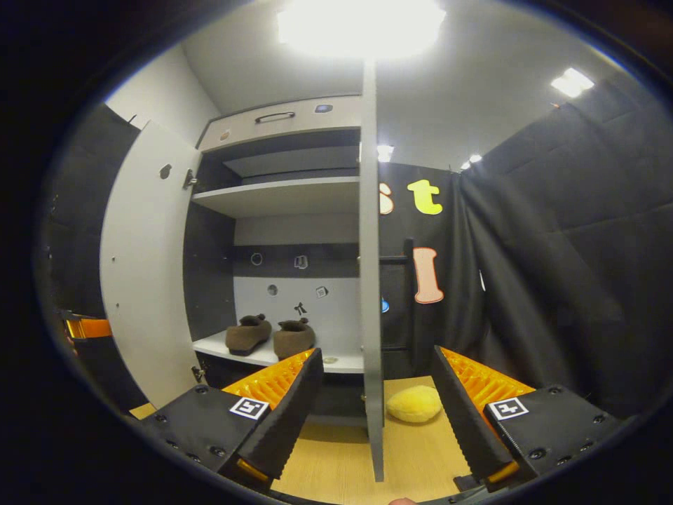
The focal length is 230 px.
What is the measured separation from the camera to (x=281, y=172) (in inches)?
28.52

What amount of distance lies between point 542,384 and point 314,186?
3.679 ft

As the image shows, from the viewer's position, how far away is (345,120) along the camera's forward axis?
46.2 cm

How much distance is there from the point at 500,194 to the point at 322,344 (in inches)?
42.72

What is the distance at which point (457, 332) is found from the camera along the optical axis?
989 mm

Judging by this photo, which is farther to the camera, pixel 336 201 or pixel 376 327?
pixel 336 201

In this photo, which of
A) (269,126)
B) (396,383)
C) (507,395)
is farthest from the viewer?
(396,383)

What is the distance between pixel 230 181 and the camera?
691 millimetres

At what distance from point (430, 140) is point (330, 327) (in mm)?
1436

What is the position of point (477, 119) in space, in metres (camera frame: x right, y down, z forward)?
(0.848, -1.009, 1.005)

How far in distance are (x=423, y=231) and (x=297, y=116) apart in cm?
94.8

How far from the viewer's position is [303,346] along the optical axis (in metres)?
0.475

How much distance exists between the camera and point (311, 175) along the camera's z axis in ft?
2.327

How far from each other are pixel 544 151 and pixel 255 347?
129.5cm

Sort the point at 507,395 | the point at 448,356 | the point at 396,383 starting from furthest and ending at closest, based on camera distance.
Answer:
1. the point at 396,383
2. the point at 448,356
3. the point at 507,395

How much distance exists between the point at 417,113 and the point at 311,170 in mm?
983

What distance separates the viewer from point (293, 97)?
0.502 meters

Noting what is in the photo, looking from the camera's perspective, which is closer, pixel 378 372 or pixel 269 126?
pixel 378 372

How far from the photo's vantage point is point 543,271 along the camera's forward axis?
1.916ft

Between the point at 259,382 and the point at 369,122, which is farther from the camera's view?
the point at 369,122

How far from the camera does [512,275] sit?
77.1cm

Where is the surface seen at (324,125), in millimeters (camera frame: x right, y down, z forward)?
(-45, -345, 467)

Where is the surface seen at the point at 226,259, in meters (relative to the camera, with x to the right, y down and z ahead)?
(-0.391, 0.024, 0.730)
